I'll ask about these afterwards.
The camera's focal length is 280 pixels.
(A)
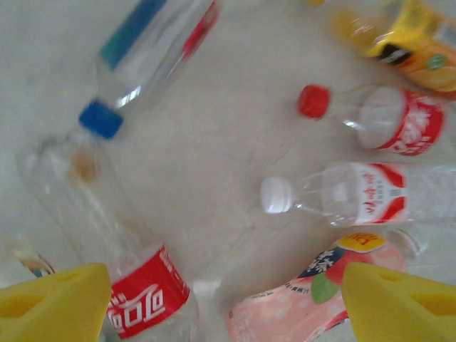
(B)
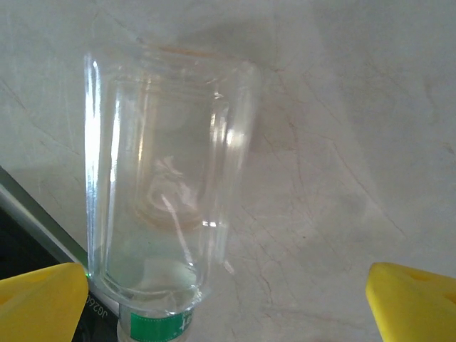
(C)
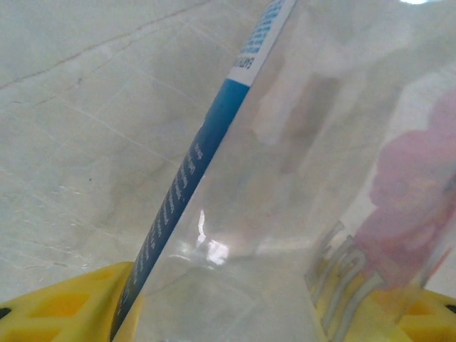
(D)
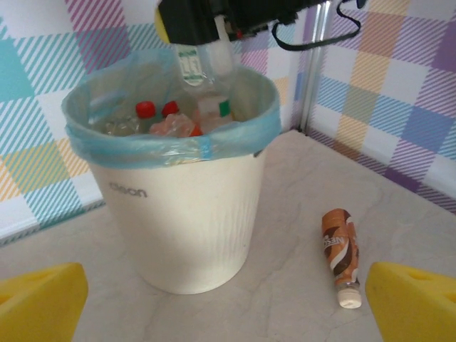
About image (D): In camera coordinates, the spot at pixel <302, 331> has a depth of 15.8 inches.
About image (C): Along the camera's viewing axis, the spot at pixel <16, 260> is 4.3 inches out.
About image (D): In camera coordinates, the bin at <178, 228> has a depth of 13.8 inches.
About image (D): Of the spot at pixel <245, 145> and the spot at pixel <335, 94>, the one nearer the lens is the spot at pixel <245, 145>.
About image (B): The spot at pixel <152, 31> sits 4.9 inches from the camera.
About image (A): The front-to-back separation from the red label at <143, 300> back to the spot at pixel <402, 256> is 1.9 inches.
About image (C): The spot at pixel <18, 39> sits 3.4 inches from the camera.
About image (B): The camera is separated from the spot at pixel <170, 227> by 6.3 inches.
